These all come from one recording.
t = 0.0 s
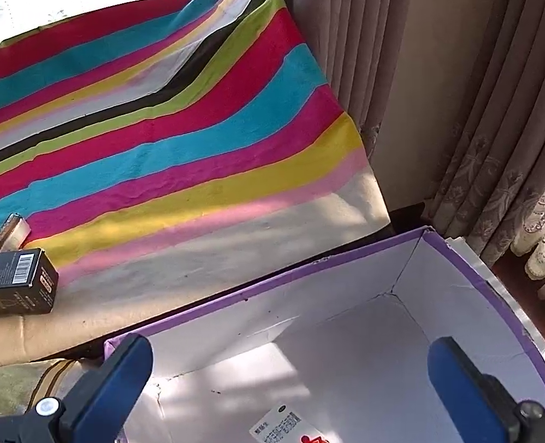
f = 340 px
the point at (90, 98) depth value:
0.501 m.
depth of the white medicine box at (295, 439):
0.229 m.
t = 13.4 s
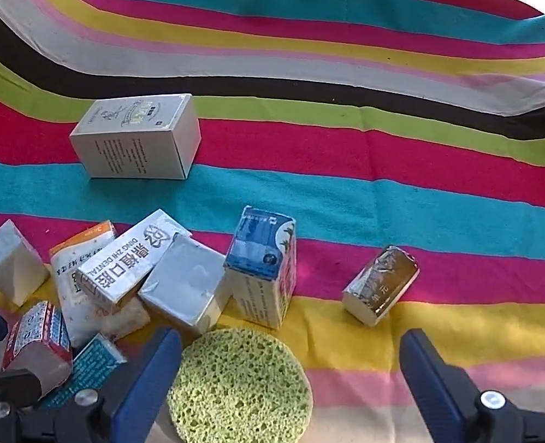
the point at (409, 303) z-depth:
0.202 m.
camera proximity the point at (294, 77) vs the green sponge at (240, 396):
The green sponge at (240, 396).
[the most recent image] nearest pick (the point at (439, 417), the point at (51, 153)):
The point at (439, 417).
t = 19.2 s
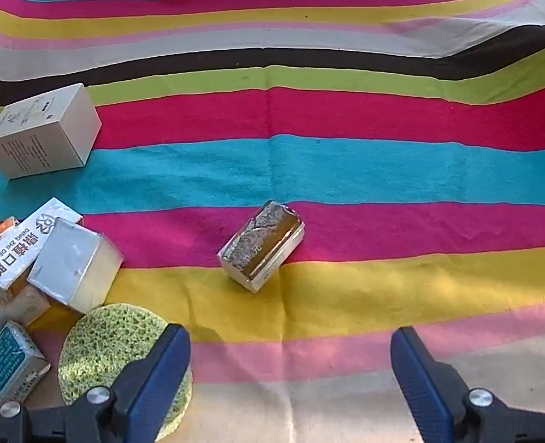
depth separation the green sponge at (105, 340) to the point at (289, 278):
0.036 m.
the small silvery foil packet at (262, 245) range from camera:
0.177 m.
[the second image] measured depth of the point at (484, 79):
0.377 m.
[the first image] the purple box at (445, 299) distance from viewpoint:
0.292 m.
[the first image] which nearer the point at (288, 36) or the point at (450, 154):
The point at (288, 36).
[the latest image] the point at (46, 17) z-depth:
0.360 m.
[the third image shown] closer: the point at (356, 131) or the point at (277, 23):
The point at (356, 131).
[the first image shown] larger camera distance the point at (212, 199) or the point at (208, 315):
The point at (212, 199).
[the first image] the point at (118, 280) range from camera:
0.253 m.
